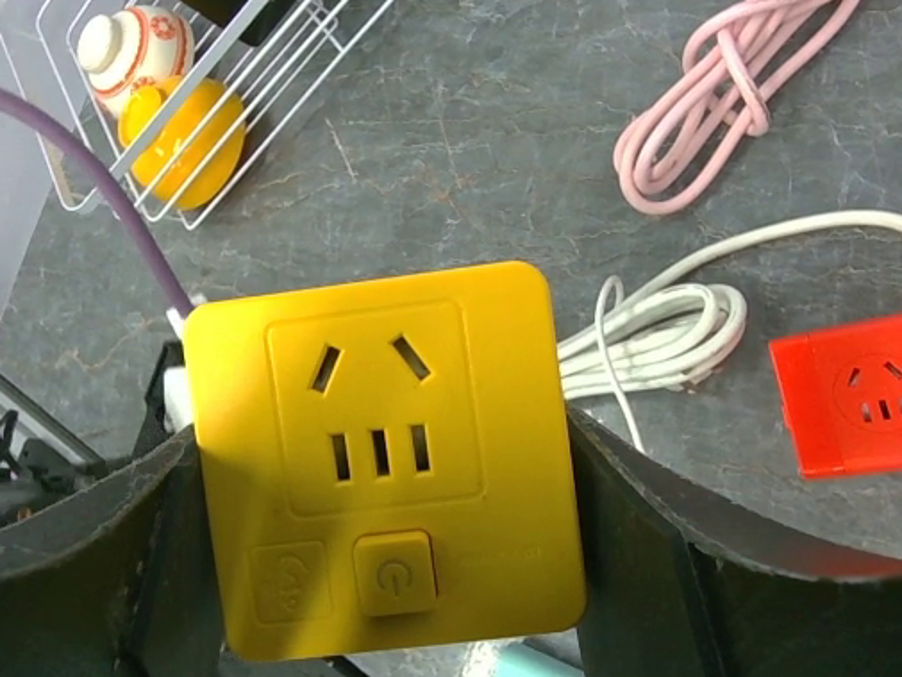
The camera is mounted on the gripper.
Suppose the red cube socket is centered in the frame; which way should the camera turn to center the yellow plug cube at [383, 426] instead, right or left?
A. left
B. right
A.
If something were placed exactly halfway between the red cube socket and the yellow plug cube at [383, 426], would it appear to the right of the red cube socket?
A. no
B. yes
A.
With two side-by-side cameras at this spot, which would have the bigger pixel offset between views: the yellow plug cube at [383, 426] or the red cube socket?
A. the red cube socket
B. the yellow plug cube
B.
